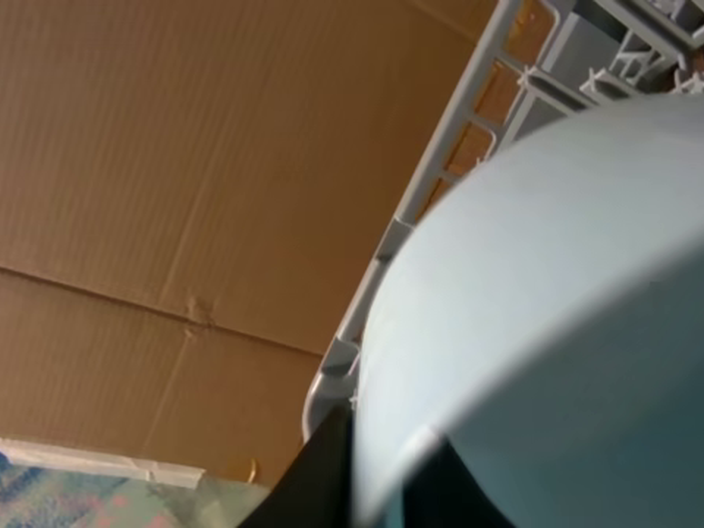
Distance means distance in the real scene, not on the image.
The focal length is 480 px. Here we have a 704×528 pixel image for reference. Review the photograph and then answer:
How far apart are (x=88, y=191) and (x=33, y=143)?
58 millimetres

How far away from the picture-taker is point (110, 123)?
42.9 cm

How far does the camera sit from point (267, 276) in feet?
1.697

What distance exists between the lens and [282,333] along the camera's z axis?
55.0 centimetres

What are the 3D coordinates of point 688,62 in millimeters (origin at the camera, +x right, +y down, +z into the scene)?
(181, -108, 246)

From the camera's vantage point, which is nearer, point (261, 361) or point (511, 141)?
point (511, 141)

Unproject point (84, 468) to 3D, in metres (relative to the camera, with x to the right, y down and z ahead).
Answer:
(-0.318, 0.244, 0.575)

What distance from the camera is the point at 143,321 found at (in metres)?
0.512

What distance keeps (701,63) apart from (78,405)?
630 mm

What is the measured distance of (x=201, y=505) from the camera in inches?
25.14

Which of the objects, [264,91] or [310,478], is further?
[264,91]

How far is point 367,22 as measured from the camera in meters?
0.433

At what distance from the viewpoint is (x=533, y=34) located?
284 millimetres

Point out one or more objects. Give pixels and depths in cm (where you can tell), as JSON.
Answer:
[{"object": "bowl", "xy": [603, 294]}, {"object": "cardboard wall", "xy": [119, 175], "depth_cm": 44.8}]

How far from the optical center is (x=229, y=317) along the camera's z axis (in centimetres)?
52.9

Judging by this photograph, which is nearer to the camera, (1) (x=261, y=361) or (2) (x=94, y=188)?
(2) (x=94, y=188)

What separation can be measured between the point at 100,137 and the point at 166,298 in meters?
0.170

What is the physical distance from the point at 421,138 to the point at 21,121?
36.1 centimetres
